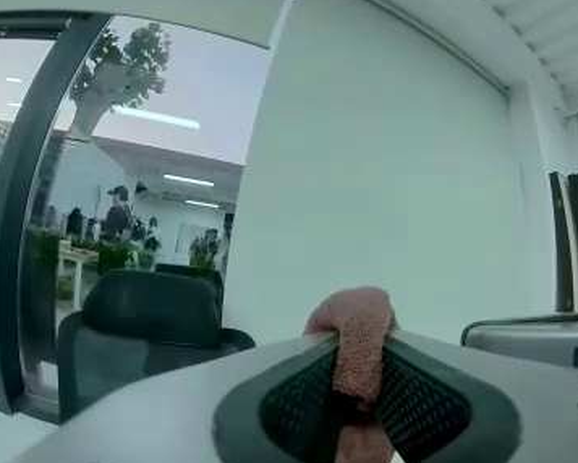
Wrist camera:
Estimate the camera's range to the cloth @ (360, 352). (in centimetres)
It's about 8.9 centimetres away.

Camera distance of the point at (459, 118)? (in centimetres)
I'd estimate 106.5 centimetres.

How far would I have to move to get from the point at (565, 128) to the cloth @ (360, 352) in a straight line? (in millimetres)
Approximately 3105 millimetres.

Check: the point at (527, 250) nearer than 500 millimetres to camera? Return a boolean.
false

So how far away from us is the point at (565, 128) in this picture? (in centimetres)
I'd say 130.1 centimetres.

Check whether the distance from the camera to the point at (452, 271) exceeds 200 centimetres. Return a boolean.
false

